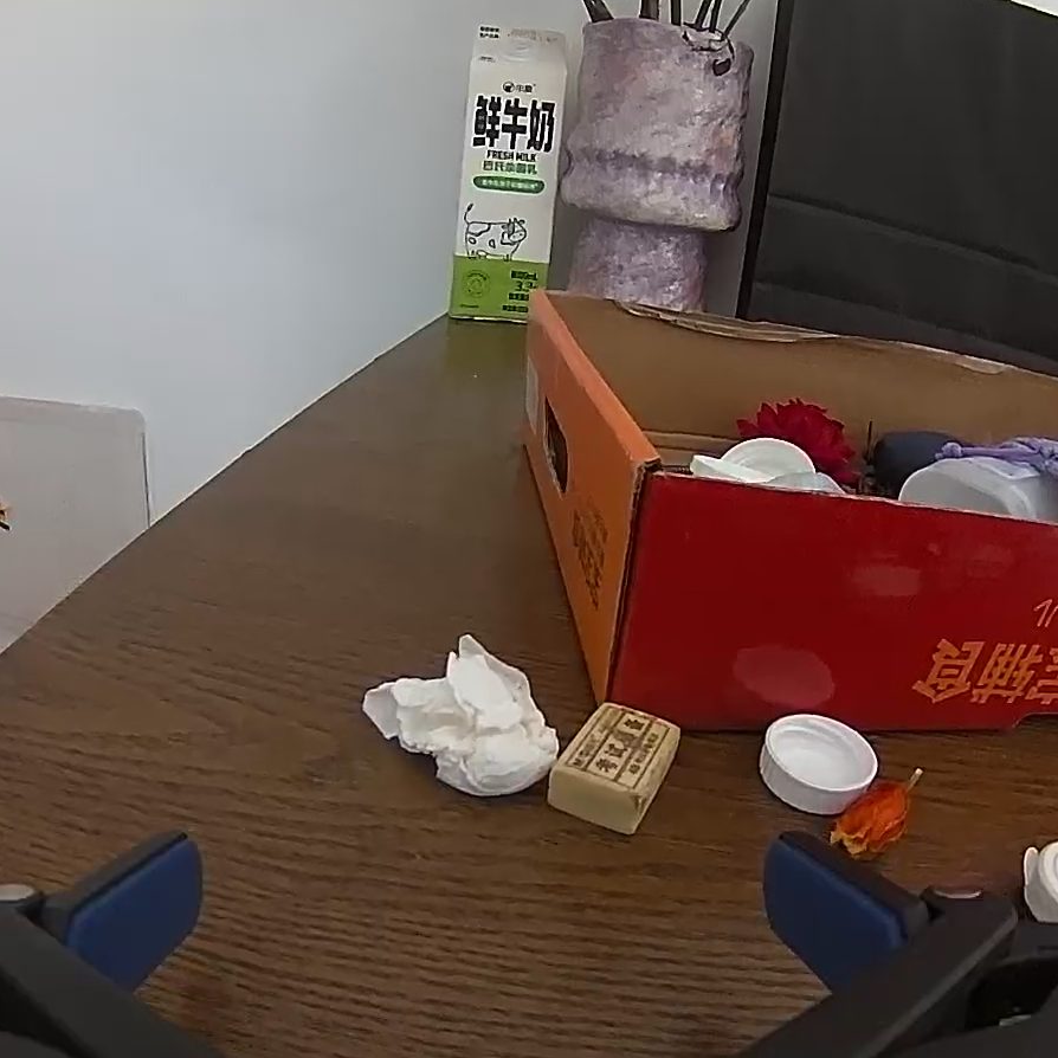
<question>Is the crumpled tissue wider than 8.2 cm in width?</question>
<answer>no</answer>
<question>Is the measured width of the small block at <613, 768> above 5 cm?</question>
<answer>no</answer>
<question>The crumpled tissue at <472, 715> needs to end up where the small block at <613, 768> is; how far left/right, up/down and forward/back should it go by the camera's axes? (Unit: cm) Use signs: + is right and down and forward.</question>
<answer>[3.2, 1.2, -0.2]</answer>
